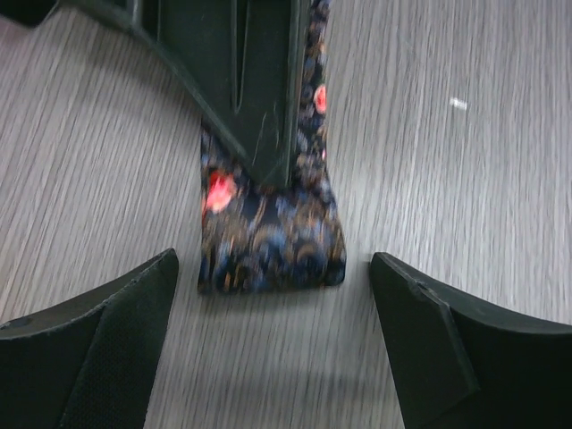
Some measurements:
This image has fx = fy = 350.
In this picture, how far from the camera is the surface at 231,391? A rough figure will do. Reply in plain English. The distance between the lens and the surface at 231,391 is 14 cm.
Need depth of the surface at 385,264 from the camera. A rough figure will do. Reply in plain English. The z-distance from the camera to the surface at 385,264 is 13 cm.
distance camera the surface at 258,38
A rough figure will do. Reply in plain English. The range from the camera to the surface at 258,38 is 13 cm.
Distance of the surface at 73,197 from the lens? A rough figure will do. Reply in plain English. The range from the camera to the surface at 73,197 is 16 cm.
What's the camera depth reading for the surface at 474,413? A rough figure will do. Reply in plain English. The image puts the surface at 474,413 at a depth of 7 cm.
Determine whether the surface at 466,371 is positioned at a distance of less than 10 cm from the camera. yes
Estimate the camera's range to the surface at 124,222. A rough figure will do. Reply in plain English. From the lens, the surface at 124,222 is about 16 cm away.
